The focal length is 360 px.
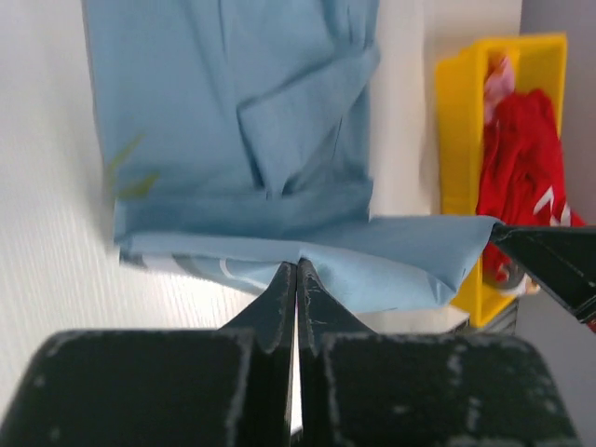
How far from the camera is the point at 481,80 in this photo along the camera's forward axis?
0.398 meters

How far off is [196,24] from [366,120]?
7.49 inches

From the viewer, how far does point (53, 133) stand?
0.224m

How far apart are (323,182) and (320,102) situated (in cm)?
7.4

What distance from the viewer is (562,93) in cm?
51.6

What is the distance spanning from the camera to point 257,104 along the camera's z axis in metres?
0.297

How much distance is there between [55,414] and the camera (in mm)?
28

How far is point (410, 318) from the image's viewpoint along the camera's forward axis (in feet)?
1.628

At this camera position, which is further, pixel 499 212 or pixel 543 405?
pixel 499 212

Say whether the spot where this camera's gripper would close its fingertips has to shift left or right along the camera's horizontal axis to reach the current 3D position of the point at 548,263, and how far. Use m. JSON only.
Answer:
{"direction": "right", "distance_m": 0.191}

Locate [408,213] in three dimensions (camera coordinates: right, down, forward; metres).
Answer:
(0.143, -0.012, 0.456)

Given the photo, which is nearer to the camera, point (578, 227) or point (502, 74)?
point (578, 227)

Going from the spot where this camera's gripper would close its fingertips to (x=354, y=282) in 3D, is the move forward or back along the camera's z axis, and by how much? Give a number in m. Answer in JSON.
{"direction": "forward", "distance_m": 0.022}

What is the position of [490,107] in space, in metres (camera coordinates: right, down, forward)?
(0.241, -0.143, 0.437)

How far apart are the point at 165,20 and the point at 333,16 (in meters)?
0.157

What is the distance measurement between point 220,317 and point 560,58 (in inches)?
22.55

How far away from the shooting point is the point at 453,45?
0.454 m

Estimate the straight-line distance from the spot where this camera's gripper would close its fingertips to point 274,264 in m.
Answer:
0.020

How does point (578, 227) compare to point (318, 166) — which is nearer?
point (578, 227)

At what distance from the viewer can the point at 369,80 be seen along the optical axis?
1.221 ft

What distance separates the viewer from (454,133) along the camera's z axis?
442 mm

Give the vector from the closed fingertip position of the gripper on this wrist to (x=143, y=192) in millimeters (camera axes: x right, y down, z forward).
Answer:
(-110, -40, 112)

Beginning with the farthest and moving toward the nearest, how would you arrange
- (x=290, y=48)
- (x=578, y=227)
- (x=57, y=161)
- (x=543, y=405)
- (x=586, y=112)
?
(x=586, y=112)
(x=290, y=48)
(x=578, y=227)
(x=57, y=161)
(x=543, y=405)

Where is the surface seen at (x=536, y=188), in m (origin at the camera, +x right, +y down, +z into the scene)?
(0.298, -0.043, 0.435)

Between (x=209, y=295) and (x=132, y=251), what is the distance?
0.277ft

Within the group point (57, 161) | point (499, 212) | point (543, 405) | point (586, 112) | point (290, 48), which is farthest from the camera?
point (586, 112)

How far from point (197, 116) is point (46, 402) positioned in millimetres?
271
